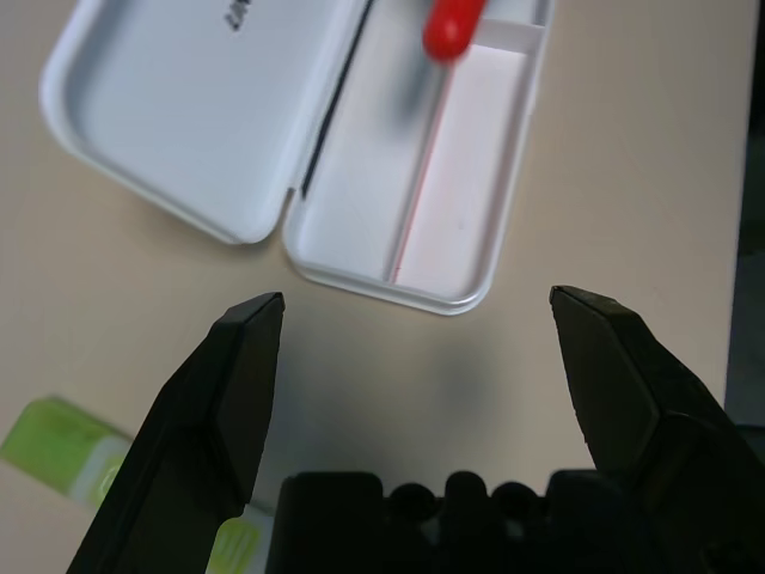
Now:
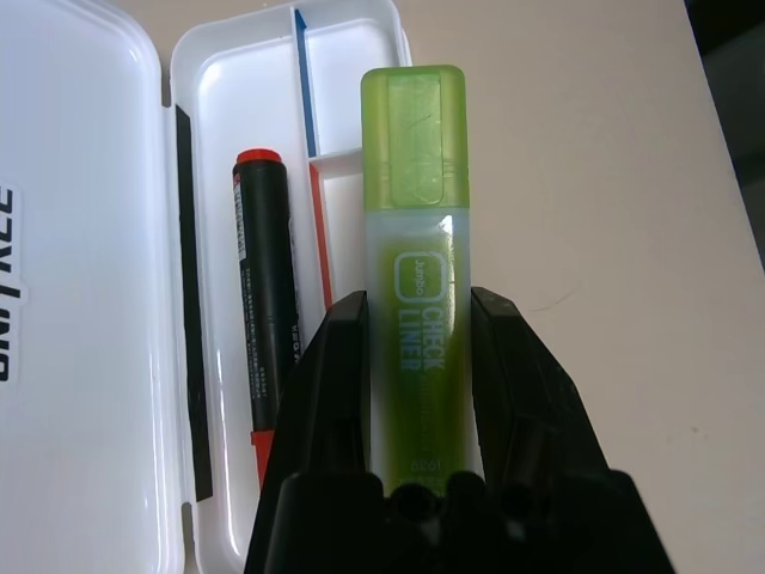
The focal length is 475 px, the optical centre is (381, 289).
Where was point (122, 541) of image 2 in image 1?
[254, 172]
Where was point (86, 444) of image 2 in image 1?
[261, 97]
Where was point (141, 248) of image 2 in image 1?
[331, 13]
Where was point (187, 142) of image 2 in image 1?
out of view
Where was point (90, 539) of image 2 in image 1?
[241, 153]
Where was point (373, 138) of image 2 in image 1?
out of view
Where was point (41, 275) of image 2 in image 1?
out of view
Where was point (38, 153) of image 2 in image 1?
out of view
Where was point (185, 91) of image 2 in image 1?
out of view
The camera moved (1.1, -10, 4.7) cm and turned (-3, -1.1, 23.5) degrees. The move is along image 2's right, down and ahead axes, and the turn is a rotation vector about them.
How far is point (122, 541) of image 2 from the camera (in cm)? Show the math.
Same point in image 1: (254, 172)
Lens distortion: small
Corrected for the turn = (254, 172) rotated by (3, 1.1, -23.5) degrees = (221, 206)
Shift in y = 206 − 541 = -335 px
Pixels from centre = 206 − 289 = -83 px
Depth = (focal length × move down − pixels from centre × move ahead) ÷ shift = (475 × (-10) − (-83) × 4.7) ÷ (-335) = (-4750 − (-390.1)) ÷ (-335) = -4359.9 ÷ (-335) = 13.0 cm
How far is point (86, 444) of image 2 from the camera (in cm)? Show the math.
Same point in image 1: (261, 97)
Lens distortion: small
Corrected for the turn = (261, 97) rotated by (3, 1.1, -23.5) degrees = (196, 133)
Shift in y = 133 − 444 = -311 px
Pixels from centre = 133 − 289 = -156 px
Depth = (focal length × move down − pixels from centre × move ahead) ÷ shift = (475 × (-10) − (-156) × 4.7) ÷ (-311) = (-4750 − (-733.2)) ÷ (-311) = -4016.8 ÷ (-311) = 12.9 cm
